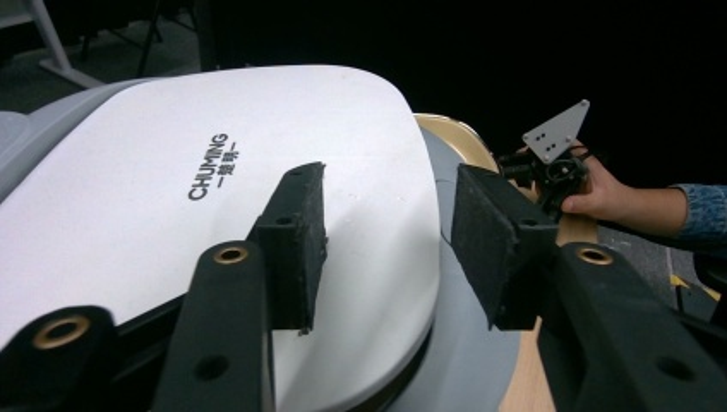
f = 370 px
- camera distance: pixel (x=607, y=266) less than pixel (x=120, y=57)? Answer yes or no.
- Yes.
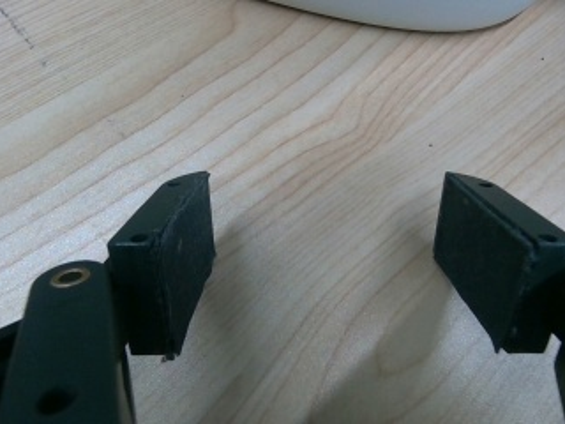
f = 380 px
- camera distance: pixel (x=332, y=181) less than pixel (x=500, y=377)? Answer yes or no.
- No.
